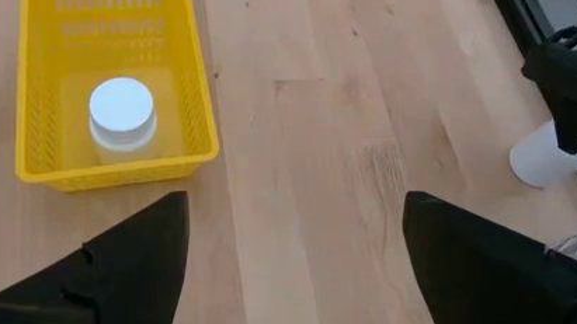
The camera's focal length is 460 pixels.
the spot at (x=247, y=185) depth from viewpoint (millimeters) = 326
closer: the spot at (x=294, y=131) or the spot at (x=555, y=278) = spot at (x=555, y=278)
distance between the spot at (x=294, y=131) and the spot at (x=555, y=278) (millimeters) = 292
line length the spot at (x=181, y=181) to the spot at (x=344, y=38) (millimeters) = 199
